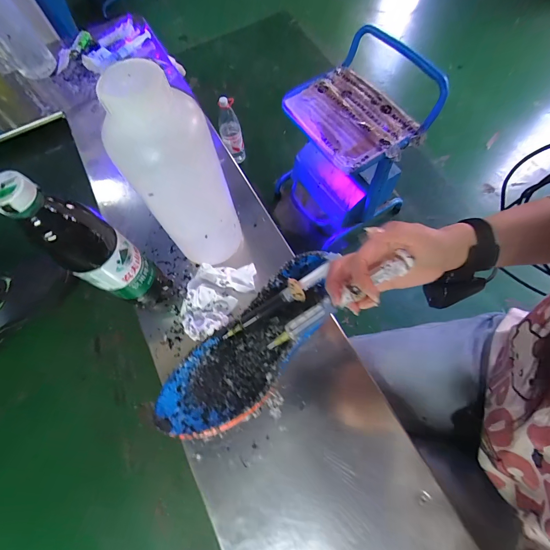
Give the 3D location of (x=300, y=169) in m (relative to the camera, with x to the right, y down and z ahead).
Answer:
(0.107, -0.434, 1.258)

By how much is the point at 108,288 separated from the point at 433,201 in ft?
4.555

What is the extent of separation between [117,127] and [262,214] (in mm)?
265

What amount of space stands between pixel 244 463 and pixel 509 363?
30.5 centimetres

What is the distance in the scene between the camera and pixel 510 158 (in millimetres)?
1595

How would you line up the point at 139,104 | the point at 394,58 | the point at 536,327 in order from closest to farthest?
1. the point at 139,104
2. the point at 536,327
3. the point at 394,58

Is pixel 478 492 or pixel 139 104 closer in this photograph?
pixel 139 104

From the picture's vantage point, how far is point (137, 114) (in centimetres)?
23.7

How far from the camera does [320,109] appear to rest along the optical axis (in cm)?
96.0

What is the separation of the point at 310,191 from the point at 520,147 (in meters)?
1.201

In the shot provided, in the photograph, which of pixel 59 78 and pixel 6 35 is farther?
pixel 59 78

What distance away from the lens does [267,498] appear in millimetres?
336

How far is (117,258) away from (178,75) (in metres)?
0.487

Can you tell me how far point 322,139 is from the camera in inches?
35.74

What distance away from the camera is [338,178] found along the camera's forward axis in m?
1.104

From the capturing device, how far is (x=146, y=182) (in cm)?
27.7

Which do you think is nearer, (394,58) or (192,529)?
(192,529)

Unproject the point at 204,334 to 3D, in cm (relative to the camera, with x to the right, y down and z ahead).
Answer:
(-8.8, 7.5, 38.0)

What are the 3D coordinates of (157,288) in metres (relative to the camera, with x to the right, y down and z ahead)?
(-0.169, 0.019, 0.437)

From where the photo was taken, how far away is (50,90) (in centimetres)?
64.7

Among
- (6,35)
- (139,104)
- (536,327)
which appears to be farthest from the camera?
(6,35)

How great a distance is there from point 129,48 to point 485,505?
98.4 cm

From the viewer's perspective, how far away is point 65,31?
2.398 ft
